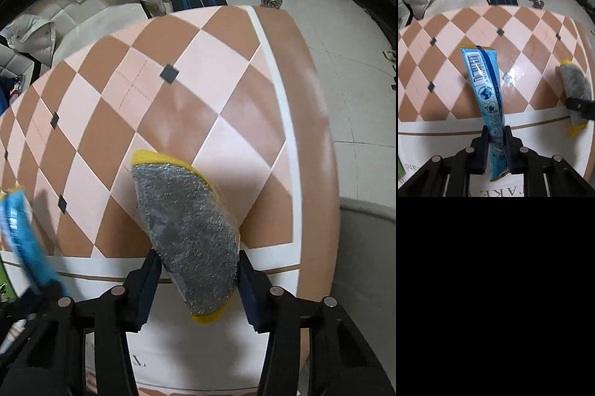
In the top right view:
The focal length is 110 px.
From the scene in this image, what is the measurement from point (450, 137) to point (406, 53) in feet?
0.59

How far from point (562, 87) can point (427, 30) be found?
0.27 meters

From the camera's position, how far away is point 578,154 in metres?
0.17

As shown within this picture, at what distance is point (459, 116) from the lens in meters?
0.15

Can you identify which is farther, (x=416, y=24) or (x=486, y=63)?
(x=416, y=24)

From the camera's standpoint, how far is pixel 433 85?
15.2cm

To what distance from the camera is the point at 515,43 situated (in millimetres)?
164

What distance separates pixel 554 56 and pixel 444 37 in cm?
19.8

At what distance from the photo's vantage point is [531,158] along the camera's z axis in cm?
6.2

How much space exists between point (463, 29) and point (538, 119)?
0.20 m

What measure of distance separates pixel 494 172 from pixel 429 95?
0.14 m

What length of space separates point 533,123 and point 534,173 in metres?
0.12

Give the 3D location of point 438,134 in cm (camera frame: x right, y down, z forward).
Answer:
(-9.2, 5.7, 15.1)

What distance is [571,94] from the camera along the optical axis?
0.15 metres

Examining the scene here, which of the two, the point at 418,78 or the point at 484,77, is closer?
the point at 484,77

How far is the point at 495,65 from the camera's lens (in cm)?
9.6

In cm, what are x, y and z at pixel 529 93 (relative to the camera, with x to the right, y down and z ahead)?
(5.1, -0.7, 16.5)

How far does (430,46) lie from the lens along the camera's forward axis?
152 mm

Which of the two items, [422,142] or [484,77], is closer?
[484,77]

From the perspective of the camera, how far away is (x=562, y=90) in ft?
0.56

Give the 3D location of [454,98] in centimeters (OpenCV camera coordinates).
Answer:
(-6.1, 0.0, 15.5)
